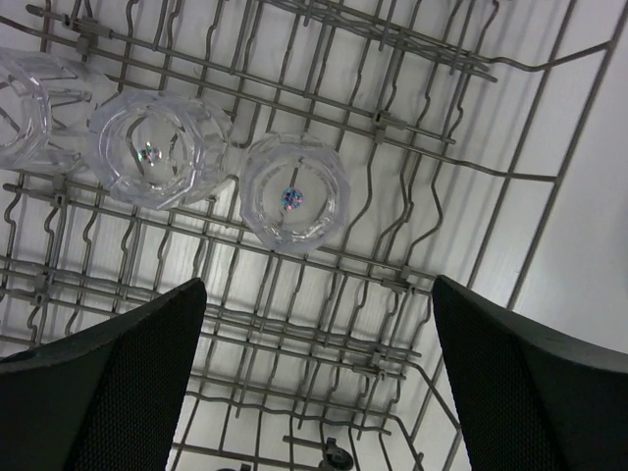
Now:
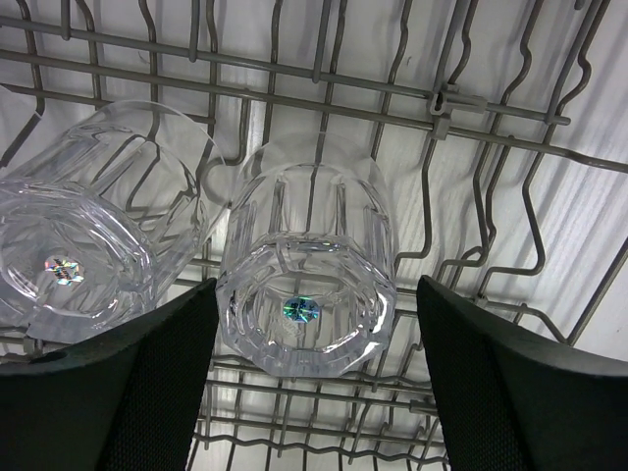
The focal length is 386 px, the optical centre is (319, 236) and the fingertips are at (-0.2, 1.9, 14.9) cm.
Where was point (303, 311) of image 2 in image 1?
[293, 200]
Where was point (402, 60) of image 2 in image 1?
[357, 93]
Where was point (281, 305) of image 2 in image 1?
[280, 192]
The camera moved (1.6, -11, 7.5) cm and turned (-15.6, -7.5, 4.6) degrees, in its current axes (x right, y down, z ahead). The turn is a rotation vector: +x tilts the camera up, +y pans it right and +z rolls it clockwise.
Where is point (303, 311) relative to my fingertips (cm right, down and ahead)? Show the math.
Match in image 1: (293, 200)
Lens distortion: small
Without the rotation = (293, 200) rotated by (15.6, 7.5, -4.6) degrees = (336, 89)
Parallax in y = 89 - 311 = -222 px
Pixels from centre = 89 - 236 = -147 px
Depth = (focal length * move down - pixels from centre * move ahead) / parallax = (386 * (-11) - (-147) * 7.5) / (-222) = (-4246 - (-1102.5)) / (-222) = -3143.5 / (-222) = 14.2 cm
Right of the camera = (x - centre x) * depth / focal length = (303 - 319) * 14.2 / 386 = -0.6 cm
Down from the camera = (y - centre y) * depth / focal length = (311 - 236) * 14.2 / 386 = 2.8 cm
Offset = (right, down, depth) - fingertips = (-0.6, 2.8, 14.2) - (-0.2, 1.9, 14.9) = (-0.4, 0.9, -0.7) cm
Between the fingers? yes
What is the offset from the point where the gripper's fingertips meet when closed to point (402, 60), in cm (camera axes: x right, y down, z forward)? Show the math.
Match in image 1: (357, 93)
Lens distortion: small
Without the rotation = (357, 93) rotated by (15.6, 7.5, -4.6) degrees = (401, -54)
Parallax in y = -54 - 60 = -114 px
Pixels from centre = -54 - 236 = -290 px
Depth = (focal length * move down - pixels from centre * move ahead) / parallax = (386 * (-11) - (-290) * 7.5) / (-114) = (-4246 - (-2175)) / (-114) = -2071 / (-114) = 18.2 cm
Right of the camera = (x - centre x) * depth / focal length = (402 - 319) * 18.2 / 386 = 3.9 cm
Down from the camera = (y - centre y) * depth / focal length = (60 - 236) * 18.2 / 386 = -8.3 cm
Offset = (right, down, depth) - fingertips = (3.9, -8.3, 18.2) - (-0.2, 1.9, 14.9) = (4.1, -10.2, 3.3) cm
Between the fingers? no
